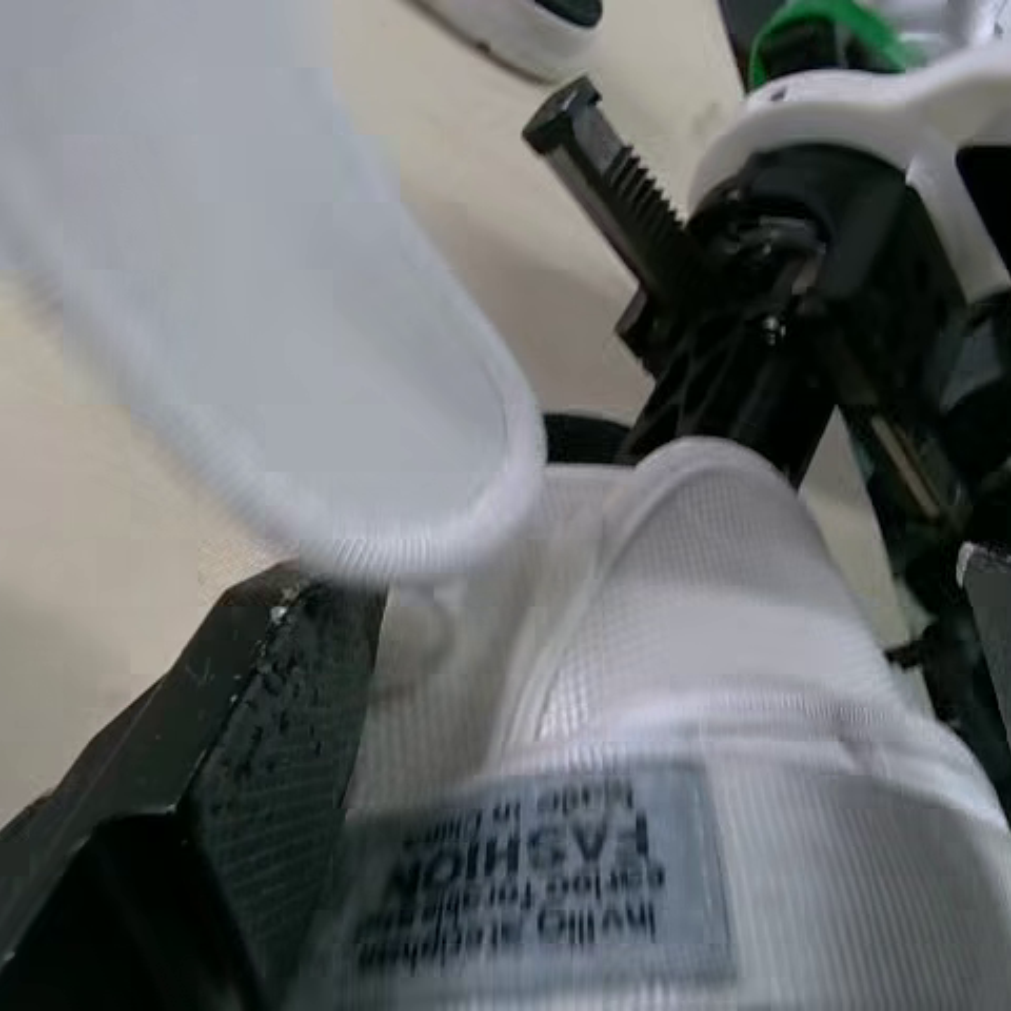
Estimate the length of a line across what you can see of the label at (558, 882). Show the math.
Actual size ≈ 3.6 cm
Edge pixels: (338, 900), (720, 869)
Size in pixels = sqrt((720 - 338)^2 + (900 - 869)^2) = 383 px
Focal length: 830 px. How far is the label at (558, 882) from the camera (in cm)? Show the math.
Depth = focal length * actual size / size in pixels = 830 * 3.6 / 383 = 7.8 cm
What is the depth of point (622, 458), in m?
0.148
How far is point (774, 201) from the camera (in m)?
0.152
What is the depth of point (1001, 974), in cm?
7.9
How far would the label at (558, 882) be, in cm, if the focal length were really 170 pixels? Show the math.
Depth = focal length * actual size / size in pixels = 170 * 3.6 / 383 = 1.6 cm
